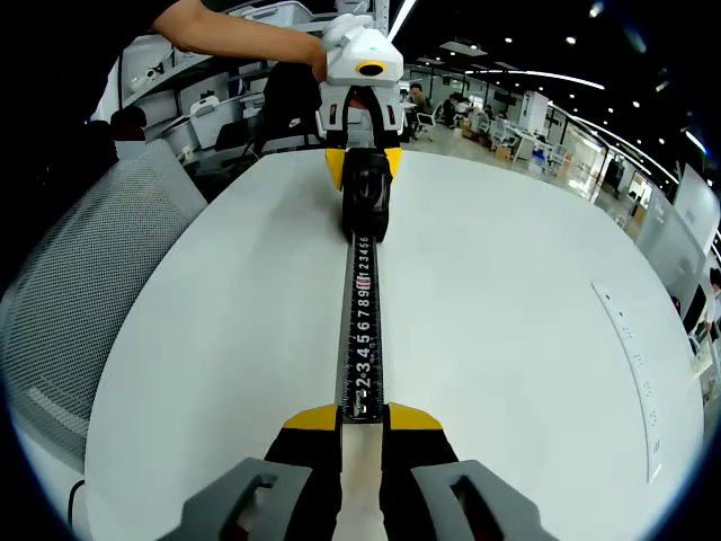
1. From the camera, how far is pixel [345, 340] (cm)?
Pixel [345, 340] lies at roughly 16 centimetres from the camera.
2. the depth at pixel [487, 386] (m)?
Seen from the camera, pixel [487, 386] lies at a depth of 0.14 metres.
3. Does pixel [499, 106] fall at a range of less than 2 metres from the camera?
no
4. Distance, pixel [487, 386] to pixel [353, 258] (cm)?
The distance of pixel [487, 386] from pixel [353, 258] is about 15 centimetres.
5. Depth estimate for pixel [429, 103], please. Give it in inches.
Along the camera's viewing axis, pixel [429, 103] is 146 inches out.
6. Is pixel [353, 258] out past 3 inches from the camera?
yes
